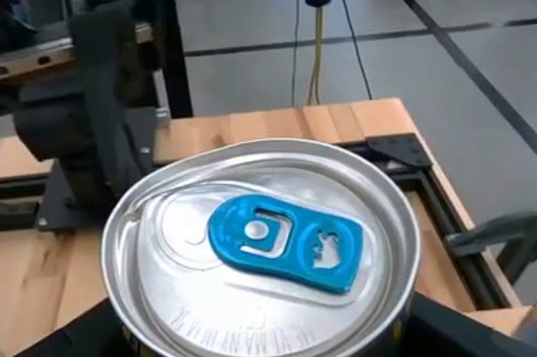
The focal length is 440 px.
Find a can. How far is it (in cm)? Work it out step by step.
Pixel: (260, 253)
Edge pixels: (110, 298), (409, 298)
Span in the image = 409 - 110 = 299 px
True span ≈ 4.6 cm
Distance = focal length × true span / span in the image = 440 × 4.6 / 299 = 6.8 cm
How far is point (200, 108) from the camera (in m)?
2.12
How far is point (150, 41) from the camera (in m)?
0.23
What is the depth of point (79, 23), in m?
0.19
